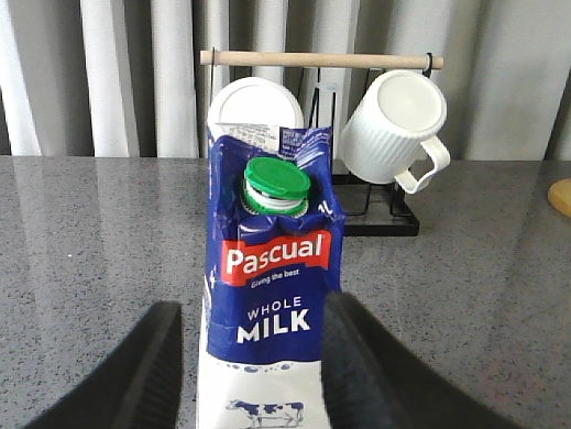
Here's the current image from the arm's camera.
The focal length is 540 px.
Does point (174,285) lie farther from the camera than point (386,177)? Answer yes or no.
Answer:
No.
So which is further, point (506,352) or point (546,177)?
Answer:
Point (546,177) is farther.
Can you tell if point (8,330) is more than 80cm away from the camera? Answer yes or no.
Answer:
No.
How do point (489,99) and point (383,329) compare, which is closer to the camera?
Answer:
Point (383,329), by the look of it.
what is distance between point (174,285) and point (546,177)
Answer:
It comes to 53cm.
